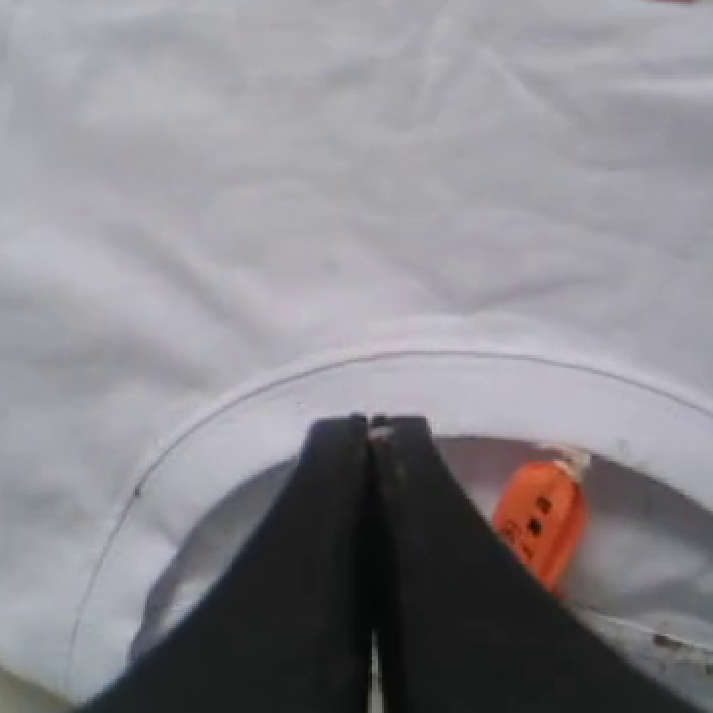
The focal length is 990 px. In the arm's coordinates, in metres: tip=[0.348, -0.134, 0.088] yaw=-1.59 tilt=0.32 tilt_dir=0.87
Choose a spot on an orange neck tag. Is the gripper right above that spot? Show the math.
Orange neck tag: pixel (538, 520)
Where the gripper would land: (481, 301)
Offset right in the image ≈ 0.015 m
Offset up in the image ≈ -0.038 m
Image right, in the arm's axes = (cos(yaw), sin(yaw)) = (cos(-1.59), sin(-1.59)) = (-0.019, -1.000)
Image up, in the arm's axes = (-sin(yaw), cos(yaw)) = (1.000, -0.019)
Move = offset right × image right + offset up × image up = 0.015 × (-0.019, -1.000) + (-0.038) × (1.000, -0.019) = (-0.038, -0.014) m
New position = tip + move = (0.348, -0.134) + (-0.038, -0.014) = (0.310, -0.148) m
Length of the move = √((-0.038)² + (-0.014)²) = 0.040 m
Lined up (within 0.02 m)? 0.040 ≥ 0.02, so no
